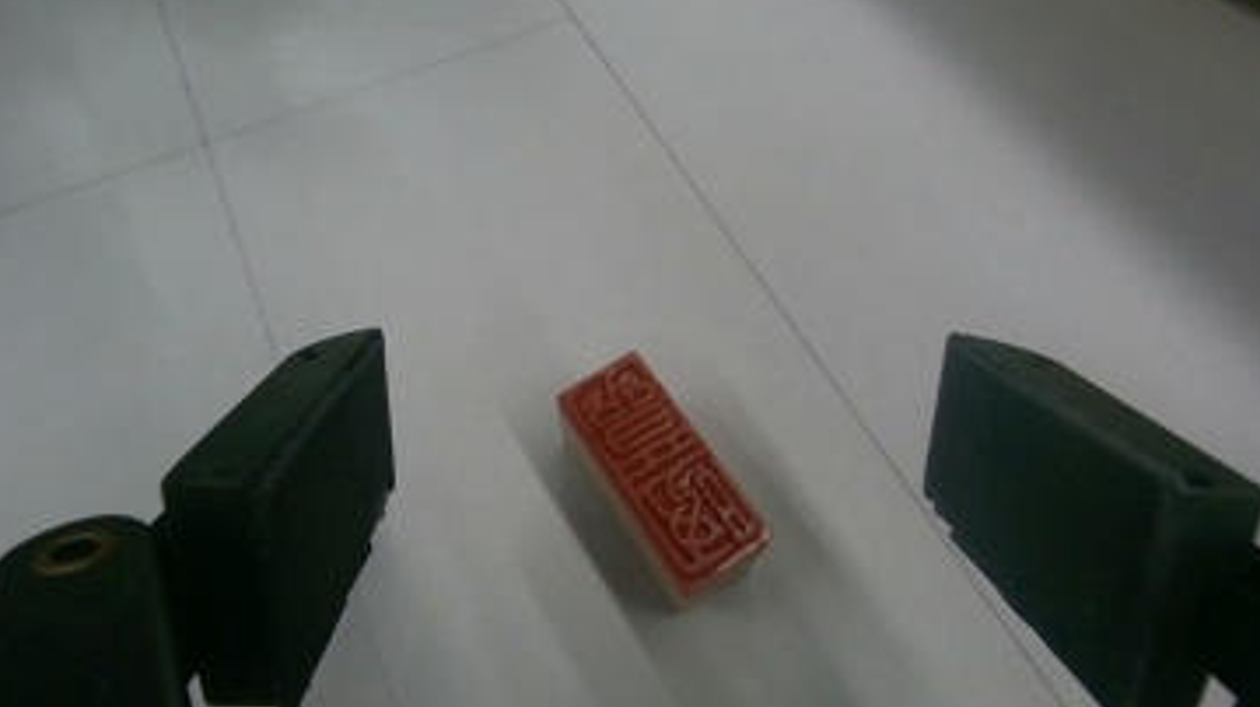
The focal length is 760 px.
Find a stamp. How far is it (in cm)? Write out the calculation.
Location: (659, 477)
Opposite edges: (595, 375), (727, 573)
Size in the image = sqrt((727 - 595)**2 + (573 - 375)**2) = 238 px
Physical size ~ 3.5 cm
Depth = focal length * physical size / size in the image = 760 * 3.5 / 238 = 11.2 cm
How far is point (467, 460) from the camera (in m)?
0.139
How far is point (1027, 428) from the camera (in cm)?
8.2
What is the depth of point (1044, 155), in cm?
16.9
